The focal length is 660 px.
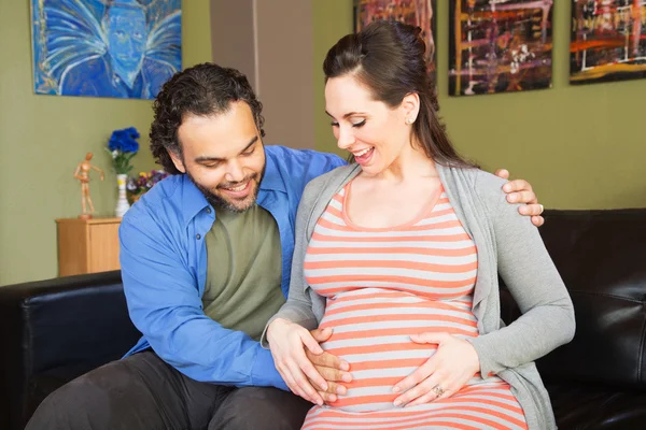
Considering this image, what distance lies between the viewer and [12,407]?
209cm

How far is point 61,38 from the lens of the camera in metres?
4.75

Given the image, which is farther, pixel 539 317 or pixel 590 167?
pixel 590 167

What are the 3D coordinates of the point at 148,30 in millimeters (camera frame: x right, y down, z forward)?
(-1376, -1453, 5223)

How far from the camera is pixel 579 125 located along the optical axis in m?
3.84

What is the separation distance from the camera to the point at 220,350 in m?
1.61

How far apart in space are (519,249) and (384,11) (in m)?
3.60

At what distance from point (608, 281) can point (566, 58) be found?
7.88 feet

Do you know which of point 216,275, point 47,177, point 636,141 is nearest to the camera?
point 216,275

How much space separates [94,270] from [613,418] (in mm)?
3743

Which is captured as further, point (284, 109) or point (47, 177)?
point (47, 177)

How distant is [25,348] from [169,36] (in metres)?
3.82

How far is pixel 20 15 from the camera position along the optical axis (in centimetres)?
459

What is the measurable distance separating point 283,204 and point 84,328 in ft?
2.83

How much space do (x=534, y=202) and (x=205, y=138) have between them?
2.80ft

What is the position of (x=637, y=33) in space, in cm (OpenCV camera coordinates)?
(168, -97, 355)

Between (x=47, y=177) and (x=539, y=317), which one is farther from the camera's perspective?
(x=47, y=177)

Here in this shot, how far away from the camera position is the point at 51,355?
2125 millimetres

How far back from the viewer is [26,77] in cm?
465

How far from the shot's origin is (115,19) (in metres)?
5.03

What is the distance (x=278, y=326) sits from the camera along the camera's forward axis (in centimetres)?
151

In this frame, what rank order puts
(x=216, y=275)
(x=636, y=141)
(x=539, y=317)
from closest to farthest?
(x=539, y=317) < (x=216, y=275) < (x=636, y=141)

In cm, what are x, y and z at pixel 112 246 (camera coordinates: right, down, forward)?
(-148, 22, 468)
